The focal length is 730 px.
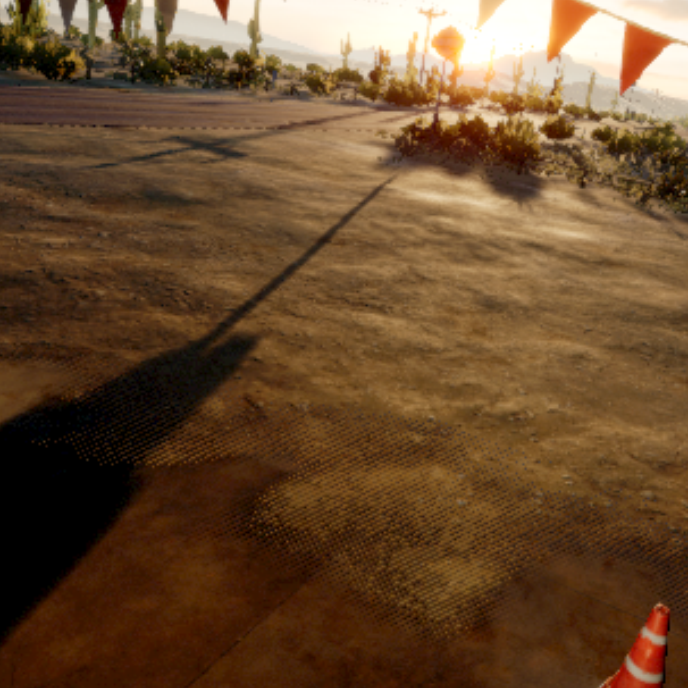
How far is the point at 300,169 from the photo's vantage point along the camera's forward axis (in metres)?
19.7

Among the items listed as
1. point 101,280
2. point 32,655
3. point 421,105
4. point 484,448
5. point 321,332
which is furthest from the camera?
point 421,105

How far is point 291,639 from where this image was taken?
443 cm

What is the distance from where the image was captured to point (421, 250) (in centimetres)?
1351

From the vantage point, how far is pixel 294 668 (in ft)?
14.0

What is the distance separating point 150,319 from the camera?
351 inches

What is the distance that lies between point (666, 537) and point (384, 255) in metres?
8.07

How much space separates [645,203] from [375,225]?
45.4 feet

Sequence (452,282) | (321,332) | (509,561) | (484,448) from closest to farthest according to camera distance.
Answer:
(509,561) → (484,448) → (321,332) → (452,282)

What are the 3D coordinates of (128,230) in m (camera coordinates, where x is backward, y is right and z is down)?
(-12.21, -3.38, -1.88)

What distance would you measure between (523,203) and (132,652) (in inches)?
700

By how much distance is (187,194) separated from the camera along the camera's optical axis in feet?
48.9

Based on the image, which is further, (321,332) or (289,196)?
(289,196)

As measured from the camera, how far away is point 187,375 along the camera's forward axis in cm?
767

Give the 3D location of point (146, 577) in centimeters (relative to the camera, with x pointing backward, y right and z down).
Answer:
(-481, -117, 142)

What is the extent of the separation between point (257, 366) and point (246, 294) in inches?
93.1

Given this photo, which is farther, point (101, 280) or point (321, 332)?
point (101, 280)

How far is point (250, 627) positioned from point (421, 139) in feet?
87.2

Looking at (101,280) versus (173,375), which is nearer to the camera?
(173,375)

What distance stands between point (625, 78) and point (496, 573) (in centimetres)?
344

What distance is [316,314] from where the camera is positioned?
975cm

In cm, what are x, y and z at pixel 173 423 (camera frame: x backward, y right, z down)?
(-672, -144, 67)

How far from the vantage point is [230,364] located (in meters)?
7.99
